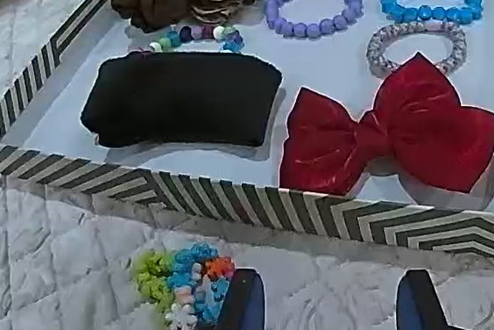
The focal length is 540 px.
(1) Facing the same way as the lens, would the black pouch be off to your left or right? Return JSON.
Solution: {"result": "left"}
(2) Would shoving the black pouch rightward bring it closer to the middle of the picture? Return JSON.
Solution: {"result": "yes"}
